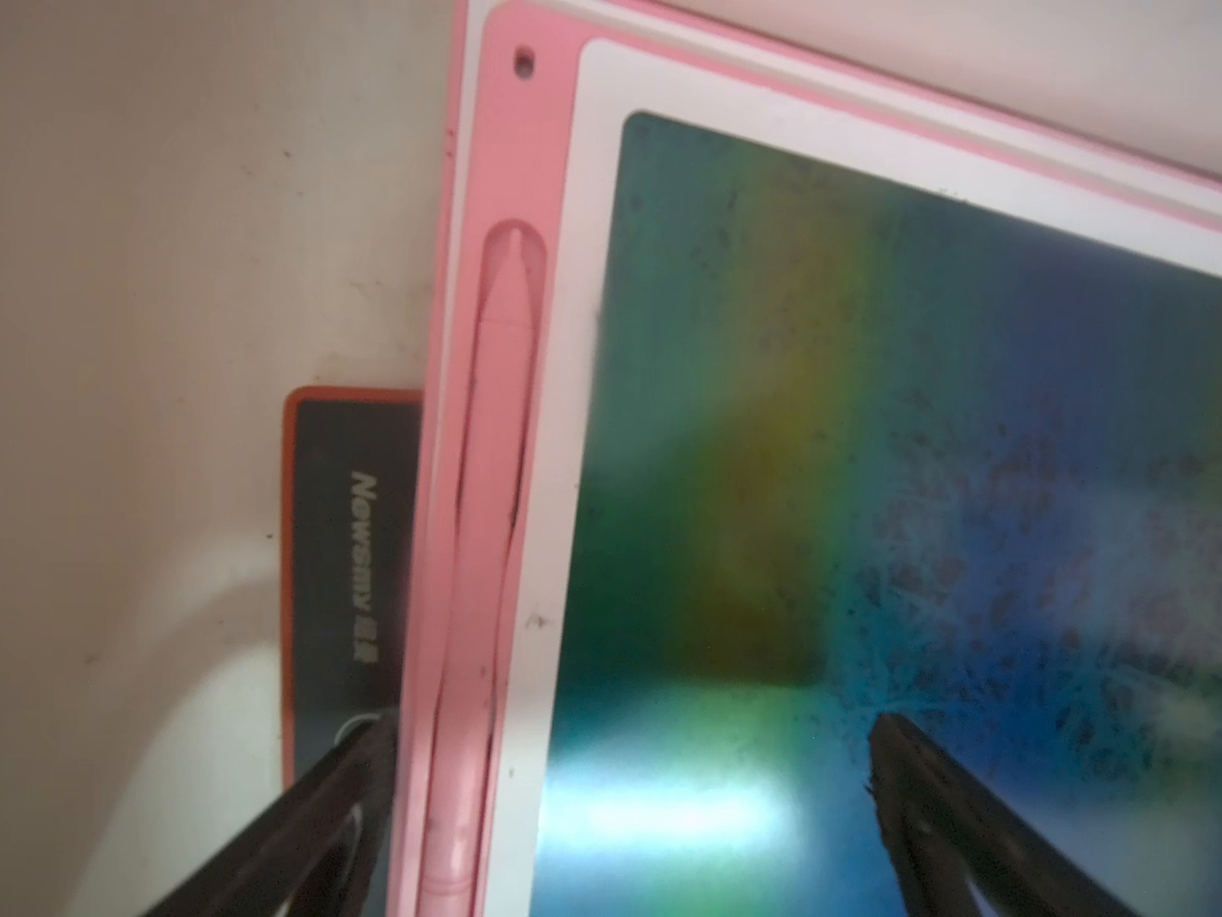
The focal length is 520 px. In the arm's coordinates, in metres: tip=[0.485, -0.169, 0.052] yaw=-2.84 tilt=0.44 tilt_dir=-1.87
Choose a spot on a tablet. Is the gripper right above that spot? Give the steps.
Tablet: at (948, 456)
Where the gripper would land: (622, 710)
Offset right in the picture ≈ 0.069 m
Offset up in the picture ≈ 0.047 m
Picture right, in the arm's axes = (cos(yaw), sin(yaw)) = (cos(-2.84), sin(-2.84)) = (-0.955, -0.297)
Picture up, in the arm's axes = (-sin(yaw), cos(yaw)) = (0.297, -0.955)
Move = offset right · picture right + offset up · picture up = 0.069 · (-0.955, -0.297) + 0.047 · (0.297, -0.955) = (-0.052, -0.065) m
Goal = tip + move = (0.485, -0.169) + (-0.052, -0.065) = (0.433, -0.234) m
Length of the move = √((-0.052)² + (-0.065)²) = 0.083 m
Lined up (within 0.02 m)? 0.083 ≥ 0.02, so no
